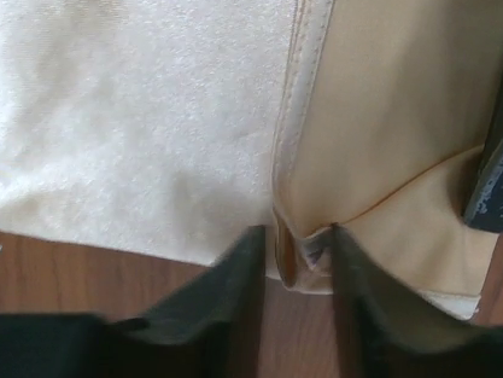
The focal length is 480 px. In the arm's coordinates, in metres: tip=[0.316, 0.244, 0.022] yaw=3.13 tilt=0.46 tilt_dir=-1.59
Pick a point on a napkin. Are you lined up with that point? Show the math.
Napkin: at (304, 249)
Going straight down, the gripper lands at: (297, 227)
Gap right in the picture ≈ 0.002 m
Gap up in the picture ≈ -0.008 m
Picture right, in the arm's axes = (cos(yaw), sin(yaw)) = (cos(3.13), sin(3.13)) = (-1.000, 0.012)
Picture up, in the arm's axes = (-sin(yaw), cos(yaw)) = (-0.012, -1.000)
Move = gap right · picture right + gap up · picture up = 0.002 · (-1.000, 0.012) + (-0.008) · (-0.012, -1.000) = (-0.002, 0.008) m
New position = tip + move = (0.316, 0.244) + (-0.002, 0.008) = (0.314, 0.252) m
Length of the move = √((-0.002)² + 0.008²) = 0.008 m
Lined up (within 0.02 m)? 0.008 < 0.02, so yes
